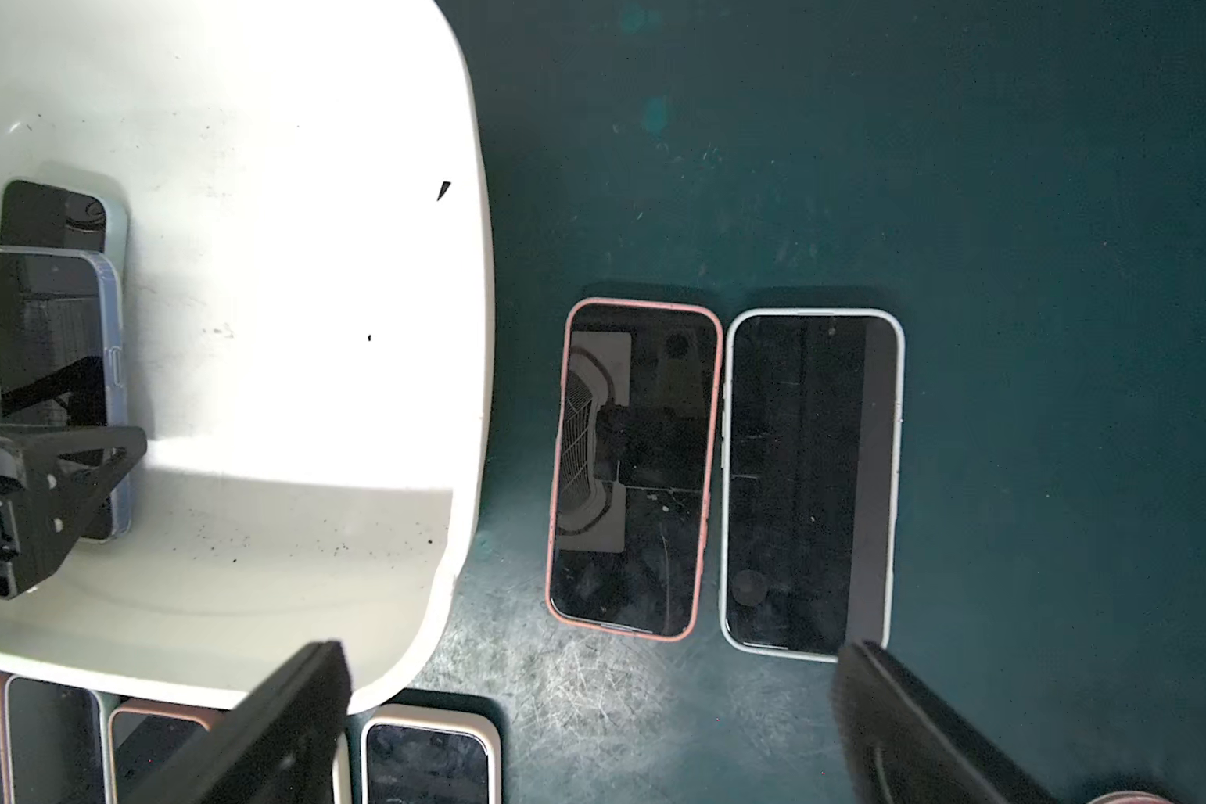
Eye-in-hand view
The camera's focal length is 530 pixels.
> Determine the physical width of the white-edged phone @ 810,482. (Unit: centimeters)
7.7cm
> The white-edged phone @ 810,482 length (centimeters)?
15.6cm
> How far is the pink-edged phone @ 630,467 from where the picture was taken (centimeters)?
25.8cm
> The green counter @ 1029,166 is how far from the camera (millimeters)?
231mm
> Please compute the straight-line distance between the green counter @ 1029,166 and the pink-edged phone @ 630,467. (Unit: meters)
0.216m
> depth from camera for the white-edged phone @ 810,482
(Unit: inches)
9.8in
